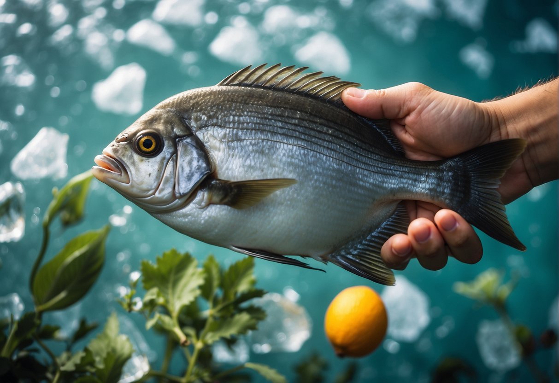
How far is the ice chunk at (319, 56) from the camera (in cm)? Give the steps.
Opposite edges: (295, 50), (350, 69)
Real size ≈ 7.2 cm
Apparent size = sqrt((350 - 295)^2 + (69 - 50)^2) = 58 px
Focal length ≈ 630 px
Distance from the camera = focal length * real size / apparent size = 630 * 7.2 / 58 = 78.2 cm
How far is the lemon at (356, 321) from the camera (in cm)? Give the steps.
Opposite edges: (356, 285), (356, 358)
Real size ≈ 6.5 cm
Apparent size = 358 - 285 = 73 px
Distance from the camera = focal length * real size / apparent size = 630 * 6.5 / 73 = 56.1 cm
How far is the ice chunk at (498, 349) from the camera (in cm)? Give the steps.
Opposite edges: (487, 320), (505, 371)
Real size ≈ 6.8 cm
Apparent size = sqrt((505 - 487)^2 + (371 - 320)^2) = 54 px
Distance from the camera = focal length * real size / apparent size = 630 * 6.8 / 54 = 79.3 cm
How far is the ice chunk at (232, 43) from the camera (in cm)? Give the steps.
Opposite edges: (208, 48), (261, 49)
Real size ≈ 6.4 cm
Apparent size = sqrt((261 - 208)^2 + (49 - 48)^2) = 53 px
Distance from the camera = focal length * real size / apparent size = 630 * 6.4 / 53 = 76.1 cm
